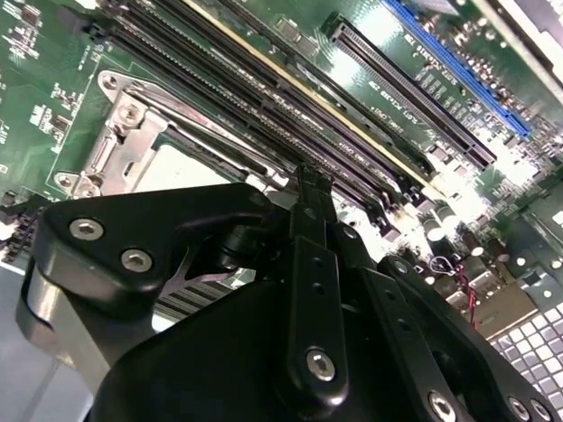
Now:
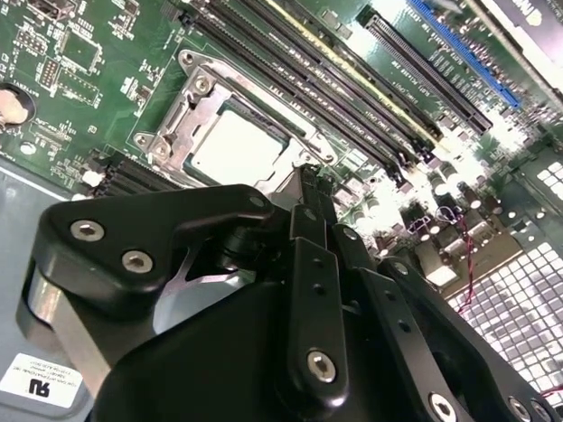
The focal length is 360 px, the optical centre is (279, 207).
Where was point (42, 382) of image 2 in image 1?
out of view
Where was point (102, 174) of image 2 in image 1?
[14, 225]
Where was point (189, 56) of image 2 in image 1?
[112, 79]
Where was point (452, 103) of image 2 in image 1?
[445, 132]
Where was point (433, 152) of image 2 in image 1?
[423, 192]
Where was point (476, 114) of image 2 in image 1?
[476, 145]
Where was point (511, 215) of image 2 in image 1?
[520, 262]
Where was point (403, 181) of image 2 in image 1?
[388, 227]
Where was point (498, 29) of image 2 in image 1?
[516, 36]
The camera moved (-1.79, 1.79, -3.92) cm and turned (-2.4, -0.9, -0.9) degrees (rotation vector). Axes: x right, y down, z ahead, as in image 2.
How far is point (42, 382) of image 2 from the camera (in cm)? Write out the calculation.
Same point in image 1: out of view, so can't triangulate
Estimated depth ≈ 15.8 cm
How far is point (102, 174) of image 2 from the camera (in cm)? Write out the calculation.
Same point in image 1: (14, 225)
Lens distortion: small
With the camera's turn undone = (14, 225) rotated by (2.4, 0.9, 0.9) degrees = (23, 206)
Parallax in x = 23 − 102 = -79 px
Pixels from centre = 23 − 279 = -256 px
Depth = (focal length × move right − pixels from centre × move ahead) / parallax = (360 × (-1.79) − (-256) × (-3.92)) / (-79) = (-644.4 − 1003.52) / (-79) = -1647.92 / (-79) = 20.9 cm
